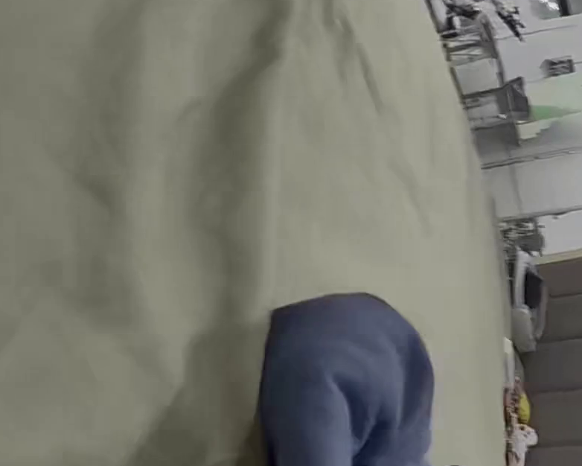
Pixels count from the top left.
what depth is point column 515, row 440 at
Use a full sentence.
Seen from the camera, point column 515, row 440 lies at a depth of 80.6 cm.
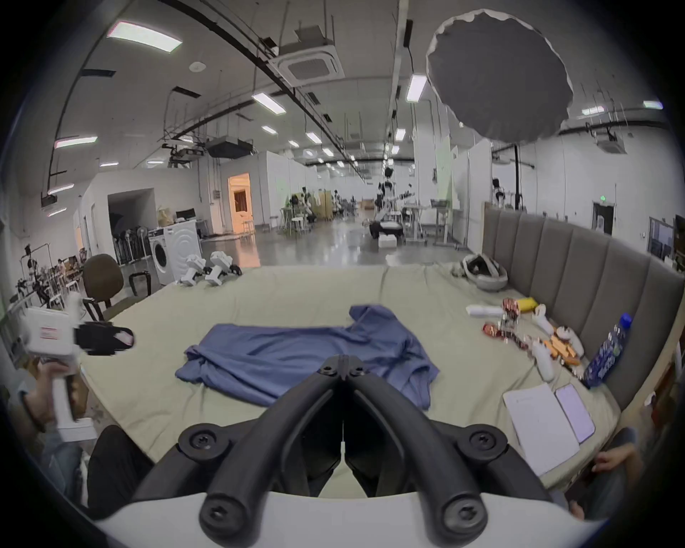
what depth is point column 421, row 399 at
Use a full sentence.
Seen from the camera, point column 421, row 399 lies at a depth of 33.7 cm.
